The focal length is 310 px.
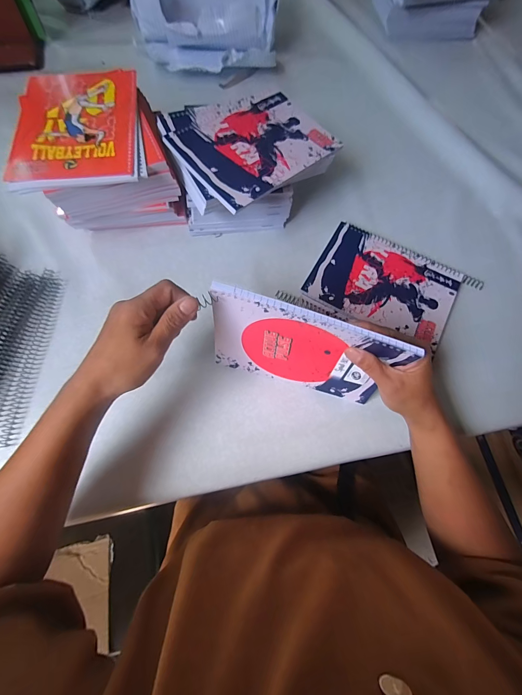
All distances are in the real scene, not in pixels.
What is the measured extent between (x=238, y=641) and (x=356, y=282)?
0.404 meters

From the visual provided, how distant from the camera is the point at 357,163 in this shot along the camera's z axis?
54.6 centimetres

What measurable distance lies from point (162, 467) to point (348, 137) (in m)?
0.626

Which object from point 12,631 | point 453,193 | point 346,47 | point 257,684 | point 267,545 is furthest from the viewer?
point 346,47

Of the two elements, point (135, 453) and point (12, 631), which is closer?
point (12, 631)

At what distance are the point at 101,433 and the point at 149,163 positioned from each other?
13.13 inches

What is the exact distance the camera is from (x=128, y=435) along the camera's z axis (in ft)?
1.221

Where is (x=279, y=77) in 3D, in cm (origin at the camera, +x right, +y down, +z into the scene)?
(3.7, -53.4, 61.1)

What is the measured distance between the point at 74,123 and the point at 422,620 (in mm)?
617

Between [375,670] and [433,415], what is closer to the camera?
[375,670]

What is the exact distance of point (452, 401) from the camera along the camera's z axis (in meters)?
0.402

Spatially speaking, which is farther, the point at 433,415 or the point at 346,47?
the point at 346,47

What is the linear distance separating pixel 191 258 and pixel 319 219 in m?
0.214

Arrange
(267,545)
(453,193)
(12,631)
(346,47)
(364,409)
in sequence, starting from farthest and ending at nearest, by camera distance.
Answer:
(346,47) → (453,193) → (364,409) → (267,545) → (12,631)

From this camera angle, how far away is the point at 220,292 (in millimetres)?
286

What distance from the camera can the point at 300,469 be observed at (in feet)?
1.190

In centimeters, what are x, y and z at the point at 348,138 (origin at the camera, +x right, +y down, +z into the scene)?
(15.9, -38.3, 56.6)

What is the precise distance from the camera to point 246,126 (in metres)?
0.427

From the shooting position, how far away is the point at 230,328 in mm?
336

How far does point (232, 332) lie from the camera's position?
0.343m

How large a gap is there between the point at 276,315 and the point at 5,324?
1.210ft

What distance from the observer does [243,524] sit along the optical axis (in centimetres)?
32.7

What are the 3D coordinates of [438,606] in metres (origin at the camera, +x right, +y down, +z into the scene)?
(0.131, 0.191, 0.228)
